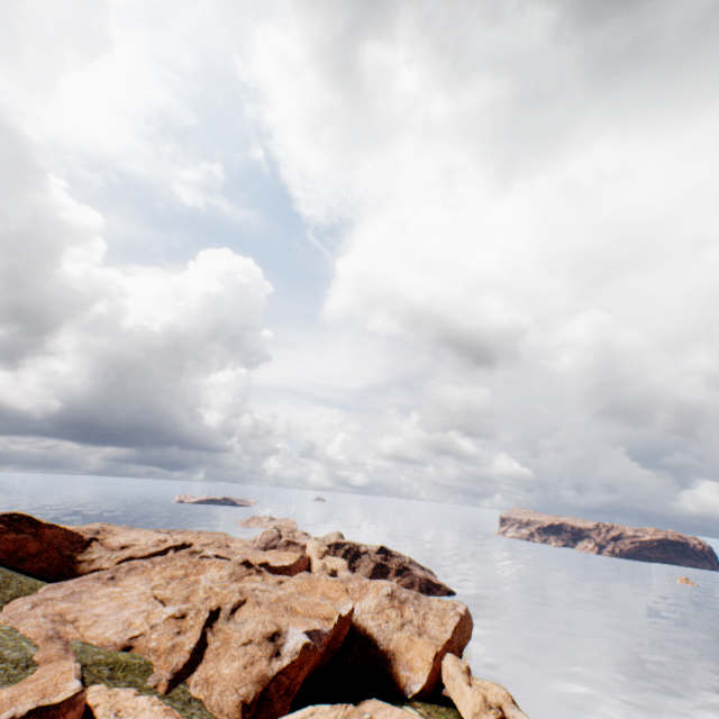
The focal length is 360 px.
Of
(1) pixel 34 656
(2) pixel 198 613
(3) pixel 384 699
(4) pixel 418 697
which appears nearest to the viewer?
(1) pixel 34 656

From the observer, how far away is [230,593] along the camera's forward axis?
4459 cm

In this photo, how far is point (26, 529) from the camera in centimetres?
5394

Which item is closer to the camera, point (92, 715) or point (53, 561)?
point (92, 715)

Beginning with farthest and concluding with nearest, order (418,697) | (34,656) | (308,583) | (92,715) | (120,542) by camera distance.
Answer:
(120,542), (308,583), (418,697), (34,656), (92,715)

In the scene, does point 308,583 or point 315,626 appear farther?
point 308,583

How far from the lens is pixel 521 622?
78.9 meters

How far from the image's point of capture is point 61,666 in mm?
25484

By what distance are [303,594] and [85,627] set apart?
25116 millimetres

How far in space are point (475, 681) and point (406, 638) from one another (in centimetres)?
1054

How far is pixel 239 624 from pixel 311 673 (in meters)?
9.92

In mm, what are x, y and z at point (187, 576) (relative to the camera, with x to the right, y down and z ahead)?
(-26698, 33655, 55656)

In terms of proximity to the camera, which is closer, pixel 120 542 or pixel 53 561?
pixel 53 561

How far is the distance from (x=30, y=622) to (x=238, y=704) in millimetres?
20939

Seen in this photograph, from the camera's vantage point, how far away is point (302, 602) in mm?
48344

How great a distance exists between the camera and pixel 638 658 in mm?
66938

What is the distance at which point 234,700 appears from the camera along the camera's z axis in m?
29.8

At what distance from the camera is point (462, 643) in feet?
194

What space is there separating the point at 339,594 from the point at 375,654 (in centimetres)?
1070

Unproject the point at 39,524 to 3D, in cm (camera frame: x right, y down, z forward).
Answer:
(-4948, 2548, 5566)

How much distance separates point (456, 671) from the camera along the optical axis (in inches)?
1834

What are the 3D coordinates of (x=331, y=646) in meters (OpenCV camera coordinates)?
(-3.48, 36.33, 45.50)

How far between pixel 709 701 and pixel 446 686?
4384 cm
